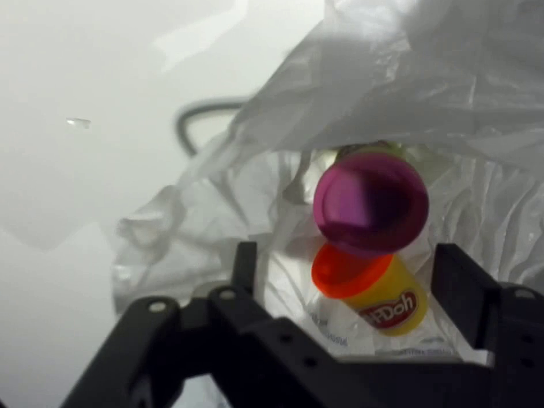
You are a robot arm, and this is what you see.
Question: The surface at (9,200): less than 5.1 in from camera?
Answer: No

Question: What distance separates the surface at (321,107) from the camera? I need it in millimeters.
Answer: ~162 mm

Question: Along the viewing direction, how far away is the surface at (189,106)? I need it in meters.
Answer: ~0.243 m

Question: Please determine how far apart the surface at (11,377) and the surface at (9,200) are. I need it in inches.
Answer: ~7.9 in

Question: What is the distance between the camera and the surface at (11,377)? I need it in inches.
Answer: ~15.6 in

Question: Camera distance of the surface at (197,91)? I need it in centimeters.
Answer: ~23.8 cm

